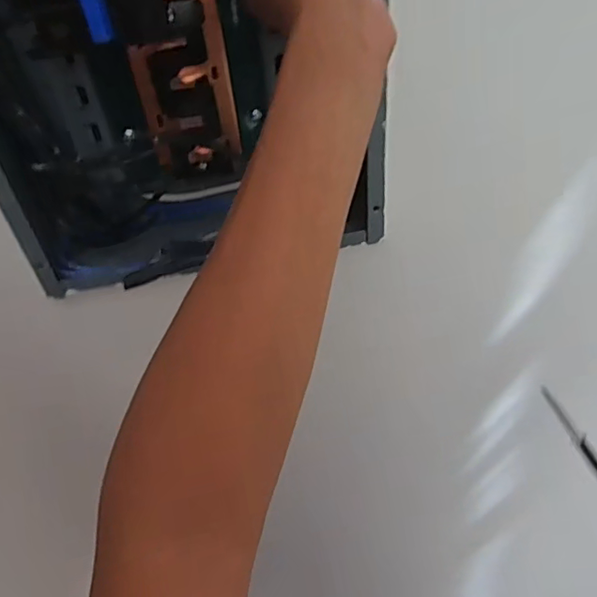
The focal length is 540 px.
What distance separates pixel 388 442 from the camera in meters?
1.454

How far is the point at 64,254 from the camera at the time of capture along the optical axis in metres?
0.417

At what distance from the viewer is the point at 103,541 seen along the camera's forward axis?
214mm

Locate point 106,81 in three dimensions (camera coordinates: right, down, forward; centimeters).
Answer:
(-13.2, -14.7, 38.7)

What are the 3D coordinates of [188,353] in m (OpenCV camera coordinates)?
(-0.049, 0.025, 0.237)

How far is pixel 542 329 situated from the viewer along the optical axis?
7.094 feet

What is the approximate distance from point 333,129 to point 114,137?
0.666 ft

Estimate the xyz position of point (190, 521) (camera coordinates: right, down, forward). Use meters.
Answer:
(-0.043, 0.089, 0.205)

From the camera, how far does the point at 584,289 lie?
2248mm

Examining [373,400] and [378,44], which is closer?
[378,44]

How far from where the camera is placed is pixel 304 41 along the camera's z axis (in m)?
0.265

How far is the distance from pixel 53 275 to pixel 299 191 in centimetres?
21.9

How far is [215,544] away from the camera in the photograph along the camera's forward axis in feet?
0.682

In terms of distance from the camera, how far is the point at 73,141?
38.9 cm

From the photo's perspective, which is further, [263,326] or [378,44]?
[378,44]

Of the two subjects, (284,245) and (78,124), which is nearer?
(284,245)

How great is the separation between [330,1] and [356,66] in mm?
30

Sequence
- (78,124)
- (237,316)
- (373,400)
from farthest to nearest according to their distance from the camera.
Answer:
(373,400), (78,124), (237,316)

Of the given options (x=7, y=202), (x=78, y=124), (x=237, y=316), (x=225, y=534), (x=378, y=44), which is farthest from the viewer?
(x=78, y=124)

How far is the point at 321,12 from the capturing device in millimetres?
266

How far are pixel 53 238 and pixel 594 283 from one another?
224.7cm

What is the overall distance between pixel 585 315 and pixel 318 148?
7.217ft

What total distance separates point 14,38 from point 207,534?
32.0 centimetres
